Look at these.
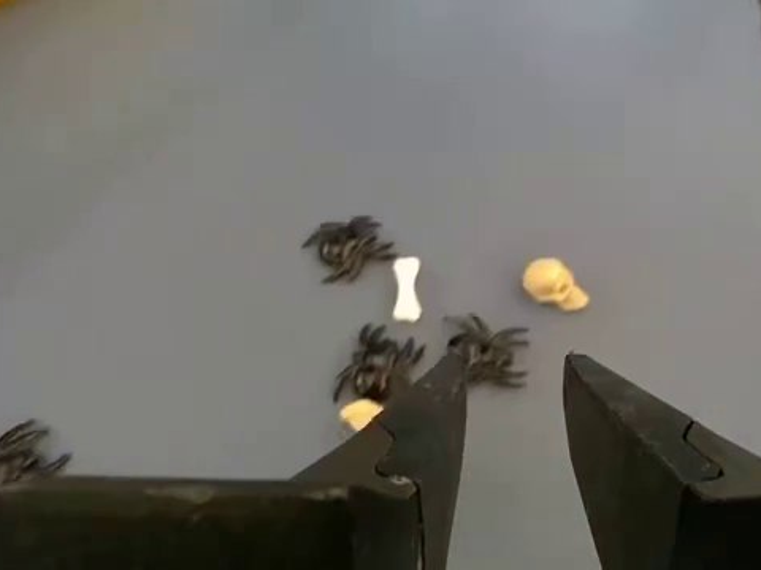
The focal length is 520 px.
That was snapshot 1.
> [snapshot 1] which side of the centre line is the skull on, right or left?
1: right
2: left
1
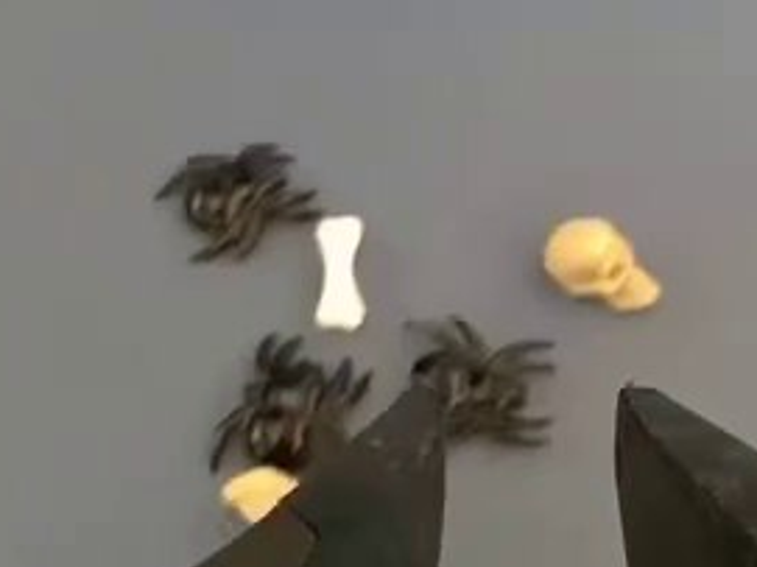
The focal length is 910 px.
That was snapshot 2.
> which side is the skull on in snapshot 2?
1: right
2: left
1
